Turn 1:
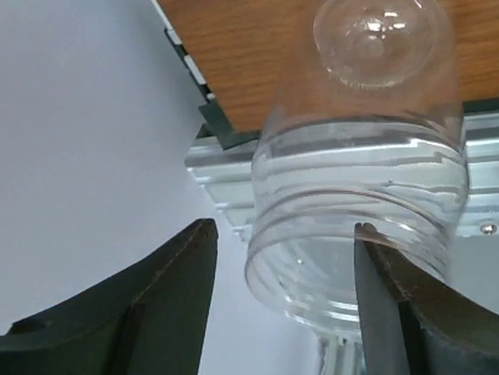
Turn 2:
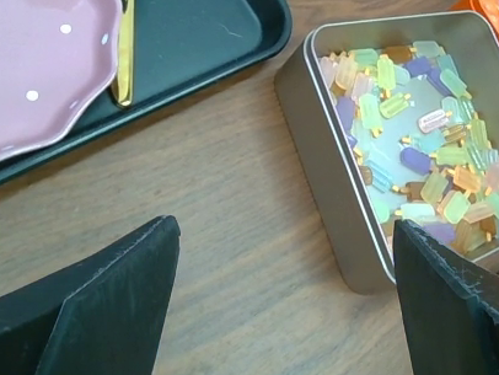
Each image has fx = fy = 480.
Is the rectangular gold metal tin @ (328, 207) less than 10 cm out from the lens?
no
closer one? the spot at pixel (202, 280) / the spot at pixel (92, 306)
The spot at pixel (92, 306) is closest.
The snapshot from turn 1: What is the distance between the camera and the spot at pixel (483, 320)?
7.2 cm or so.
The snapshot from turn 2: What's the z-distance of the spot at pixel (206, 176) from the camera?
Roughly 31.9 cm.
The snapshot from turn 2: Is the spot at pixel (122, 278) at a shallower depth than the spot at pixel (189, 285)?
yes
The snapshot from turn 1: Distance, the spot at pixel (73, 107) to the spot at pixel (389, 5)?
~15.5 cm
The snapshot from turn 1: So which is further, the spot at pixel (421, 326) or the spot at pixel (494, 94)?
The spot at pixel (494, 94) is more distant.
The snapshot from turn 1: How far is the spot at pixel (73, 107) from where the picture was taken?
I'd estimate 23.8 cm.
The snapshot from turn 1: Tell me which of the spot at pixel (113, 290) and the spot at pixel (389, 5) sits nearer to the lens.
The closer one is the spot at pixel (113, 290).
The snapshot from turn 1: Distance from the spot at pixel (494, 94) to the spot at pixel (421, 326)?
Around 19.3 cm, point to point.
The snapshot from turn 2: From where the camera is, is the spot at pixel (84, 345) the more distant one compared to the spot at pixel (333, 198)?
no
